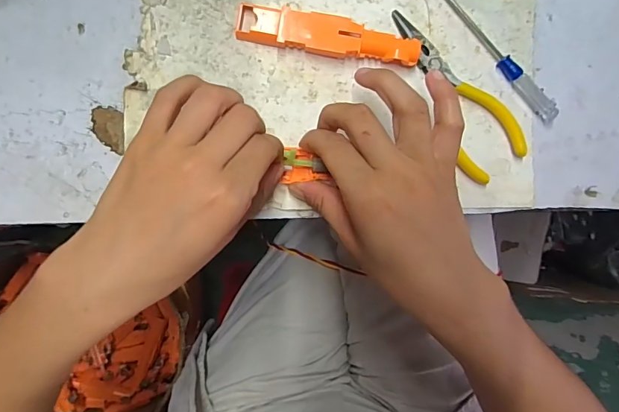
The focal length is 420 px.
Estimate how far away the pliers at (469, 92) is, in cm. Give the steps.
Edge pixels: (400, 12), (478, 183)
Real span across the line of sight ≈ 12.8 cm
Apparent span = √((478 − 400)² + (183 − 12)²) = 188 px
Distance from the camera = focal length × real span / apparent span = 420 × 12.8 / 188 = 28.6 cm
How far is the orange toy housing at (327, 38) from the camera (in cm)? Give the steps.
Edge pixels: (237, 18), (420, 52)
Real span across the line of sight ≈ 12.2 cm
Apparent span = √((420 − 237)² + (52 − 18)²) = 186 px
Distance from the camera = focal length × real span / apparent span = 420 × 12.2 / 186 = 27.5 cm
